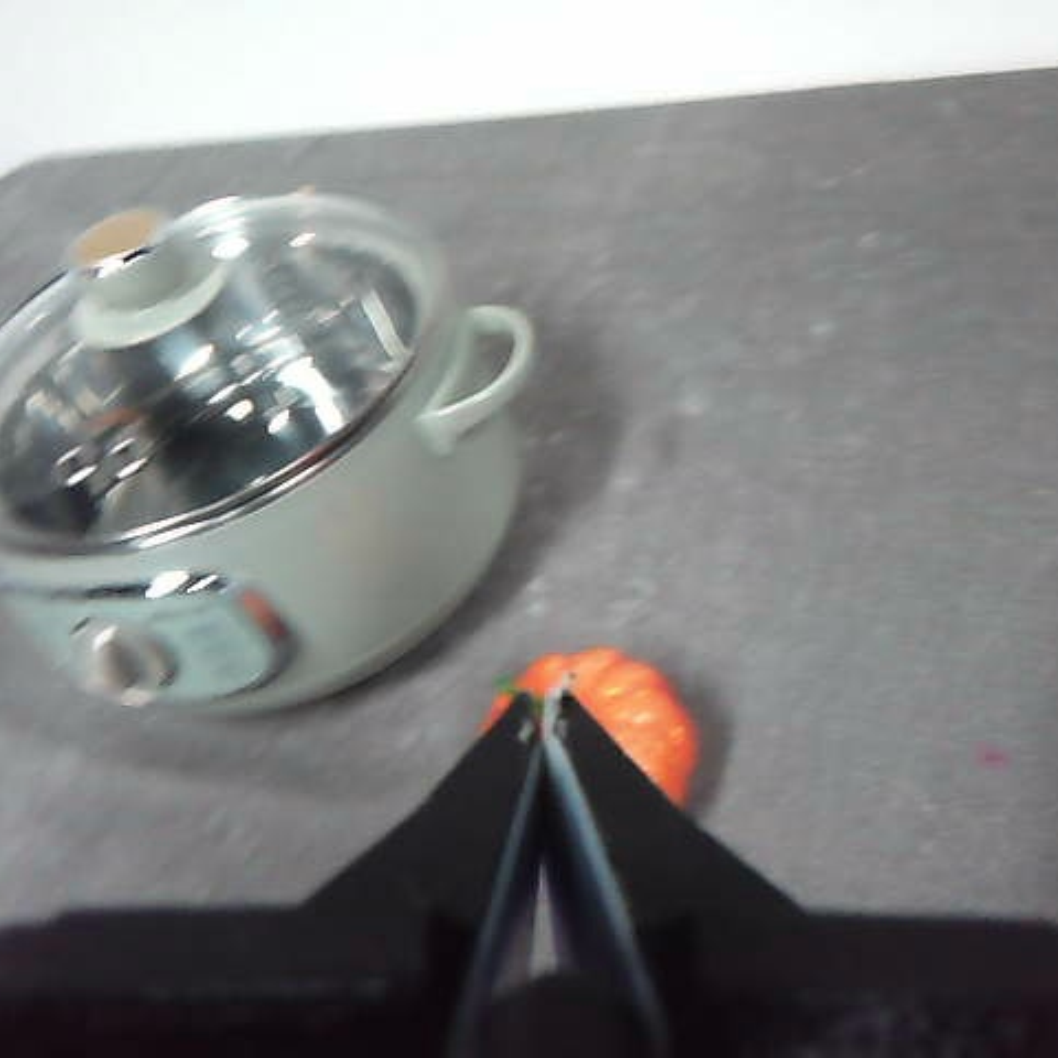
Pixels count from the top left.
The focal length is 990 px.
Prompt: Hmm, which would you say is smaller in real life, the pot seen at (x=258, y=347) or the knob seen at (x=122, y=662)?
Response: The knob

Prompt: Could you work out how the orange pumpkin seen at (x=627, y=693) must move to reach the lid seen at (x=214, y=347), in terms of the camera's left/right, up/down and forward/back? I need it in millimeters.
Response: 192 millimeters left; 150 millimeters up; 119 millimeters forward

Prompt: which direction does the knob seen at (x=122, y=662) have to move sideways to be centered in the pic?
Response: Right

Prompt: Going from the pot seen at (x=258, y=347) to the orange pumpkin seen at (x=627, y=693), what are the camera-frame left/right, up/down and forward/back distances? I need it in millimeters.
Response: 175 millimeters right; 153 millimeters down; 135 millimeters back

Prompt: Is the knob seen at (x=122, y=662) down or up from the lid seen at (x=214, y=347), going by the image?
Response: Down

